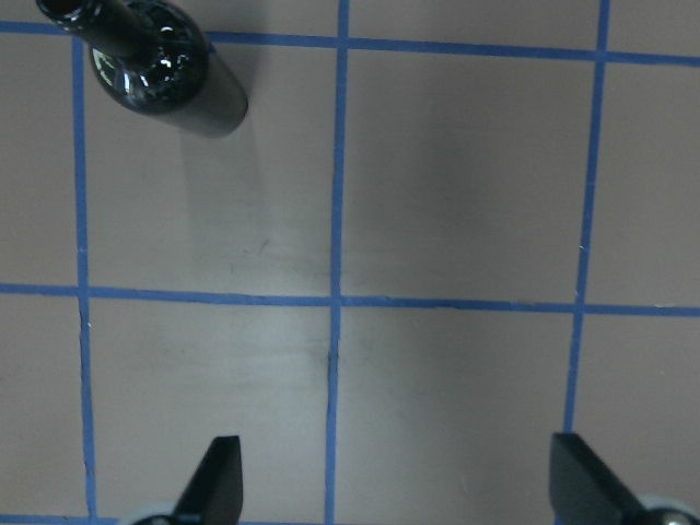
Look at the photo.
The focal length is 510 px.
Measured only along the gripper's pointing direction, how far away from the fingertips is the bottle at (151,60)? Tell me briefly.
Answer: 14.4 cm ahead.
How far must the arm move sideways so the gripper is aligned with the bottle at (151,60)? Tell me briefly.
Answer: Estimate: 12.7 cm left.
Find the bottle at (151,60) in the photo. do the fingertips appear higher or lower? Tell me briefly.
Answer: The fingertips are lower in the photo.
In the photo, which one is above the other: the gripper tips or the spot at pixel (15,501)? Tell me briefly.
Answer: In the photo, the gripper tips are above the spot at pixel (15,501).
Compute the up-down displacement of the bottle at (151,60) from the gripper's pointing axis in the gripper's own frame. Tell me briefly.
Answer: 15.9 cm up relative to the gripper axis.
